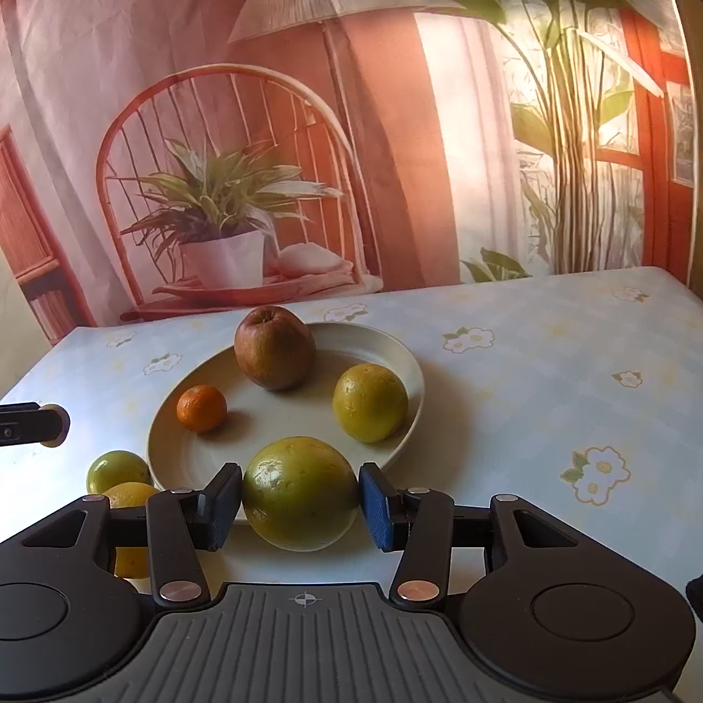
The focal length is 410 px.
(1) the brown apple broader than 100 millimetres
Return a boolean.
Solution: False
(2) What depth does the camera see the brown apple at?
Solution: Looks like 290 millimetres.
